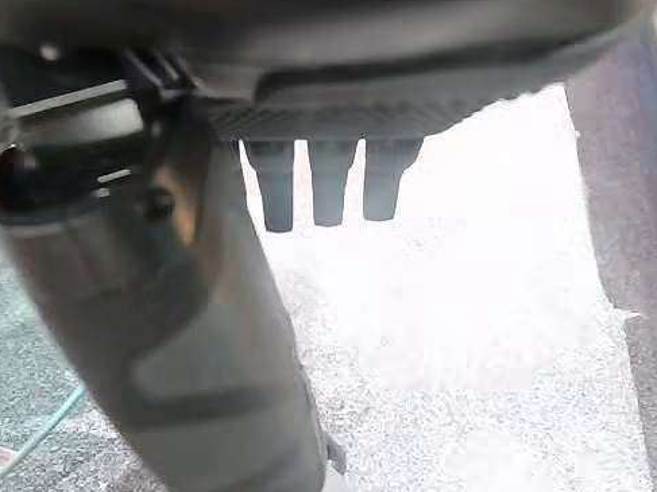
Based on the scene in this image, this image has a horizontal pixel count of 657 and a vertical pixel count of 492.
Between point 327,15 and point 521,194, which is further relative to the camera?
point 521,194

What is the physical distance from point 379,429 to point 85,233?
0.470 m

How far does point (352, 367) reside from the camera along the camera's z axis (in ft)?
1.588

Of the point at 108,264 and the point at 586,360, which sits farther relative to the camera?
the point at 586,360

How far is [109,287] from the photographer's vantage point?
5.0 centimetres

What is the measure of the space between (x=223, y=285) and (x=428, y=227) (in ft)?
1.708

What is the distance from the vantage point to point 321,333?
50.1 cm

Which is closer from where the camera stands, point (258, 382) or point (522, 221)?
point (258, 382)

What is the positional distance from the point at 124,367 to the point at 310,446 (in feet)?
0.152

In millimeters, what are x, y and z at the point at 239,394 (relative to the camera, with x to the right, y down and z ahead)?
(-15, 25, 66)

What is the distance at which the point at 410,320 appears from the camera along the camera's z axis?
510mm

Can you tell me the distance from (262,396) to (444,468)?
45.3cm

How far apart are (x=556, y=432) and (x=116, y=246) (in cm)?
54.0

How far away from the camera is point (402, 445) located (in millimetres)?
453

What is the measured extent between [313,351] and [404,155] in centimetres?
39.9

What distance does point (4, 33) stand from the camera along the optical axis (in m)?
0.044

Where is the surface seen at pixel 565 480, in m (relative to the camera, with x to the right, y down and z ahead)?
(0.250, 0.249, 0.445)

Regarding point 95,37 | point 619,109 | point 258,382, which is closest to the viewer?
point 95,37

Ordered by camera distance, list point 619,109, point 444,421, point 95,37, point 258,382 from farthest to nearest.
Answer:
point 619,109 → point 444,421 → point 258,382 → point 95,37

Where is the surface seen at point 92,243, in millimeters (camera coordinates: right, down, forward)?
(-29, 0, 47)

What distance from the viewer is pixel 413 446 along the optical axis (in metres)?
0.453

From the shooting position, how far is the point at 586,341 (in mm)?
502

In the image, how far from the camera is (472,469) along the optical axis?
446mm
